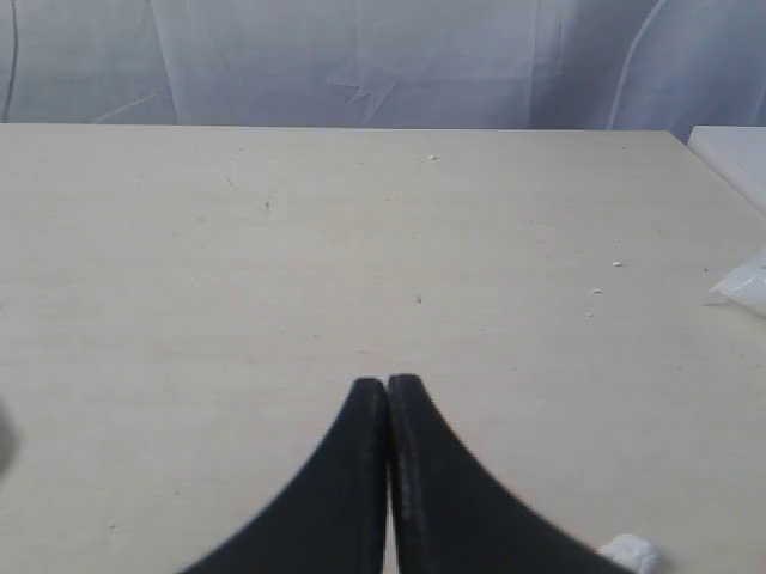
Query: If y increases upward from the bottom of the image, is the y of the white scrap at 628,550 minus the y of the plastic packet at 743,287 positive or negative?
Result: Negative.
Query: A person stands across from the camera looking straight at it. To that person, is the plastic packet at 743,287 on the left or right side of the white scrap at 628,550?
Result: Left.
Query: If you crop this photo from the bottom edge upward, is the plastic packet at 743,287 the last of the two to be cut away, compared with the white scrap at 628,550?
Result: Yes.
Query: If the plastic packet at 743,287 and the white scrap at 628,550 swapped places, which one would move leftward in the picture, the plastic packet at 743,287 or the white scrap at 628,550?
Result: The plastic packet.
